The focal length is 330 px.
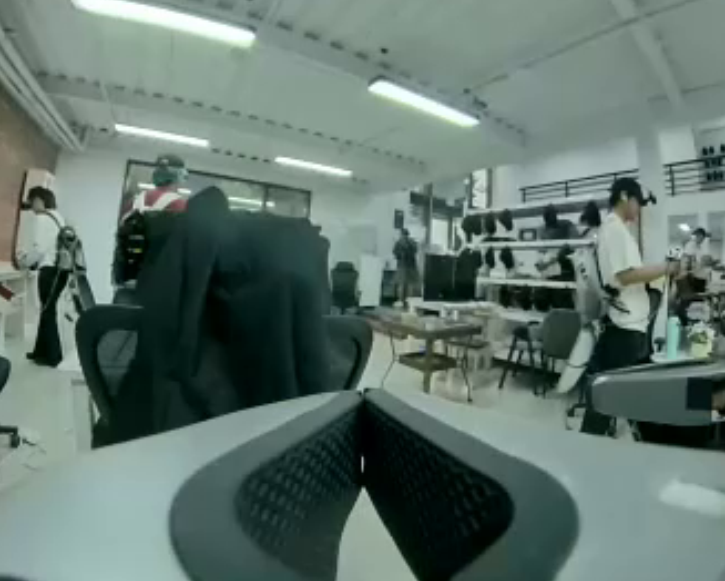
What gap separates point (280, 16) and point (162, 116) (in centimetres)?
272.6

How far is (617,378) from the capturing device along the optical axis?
0.589 ft

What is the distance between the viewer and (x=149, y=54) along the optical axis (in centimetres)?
239.7

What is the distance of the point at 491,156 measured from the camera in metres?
4.321

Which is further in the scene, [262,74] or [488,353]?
[488,353]

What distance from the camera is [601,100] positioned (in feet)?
8.880

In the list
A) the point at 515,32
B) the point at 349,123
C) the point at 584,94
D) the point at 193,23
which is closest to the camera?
the point at 193,23

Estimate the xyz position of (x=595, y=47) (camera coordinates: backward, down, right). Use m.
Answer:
(-1.930, -1.883, 1.936)

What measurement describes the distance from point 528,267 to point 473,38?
2.546 metres

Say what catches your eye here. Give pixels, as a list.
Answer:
- clothing (236, 298)

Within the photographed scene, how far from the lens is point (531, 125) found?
357.6 cm

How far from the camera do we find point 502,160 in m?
4.230

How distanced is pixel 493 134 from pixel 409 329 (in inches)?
102.94

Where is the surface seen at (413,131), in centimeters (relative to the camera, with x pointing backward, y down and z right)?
(-418.2, -214.3, 70.5)

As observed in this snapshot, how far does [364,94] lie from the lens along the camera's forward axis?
127.17 inches

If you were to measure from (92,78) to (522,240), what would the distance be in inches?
211.62

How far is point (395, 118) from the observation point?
3.830 metres

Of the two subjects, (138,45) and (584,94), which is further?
(584,94)
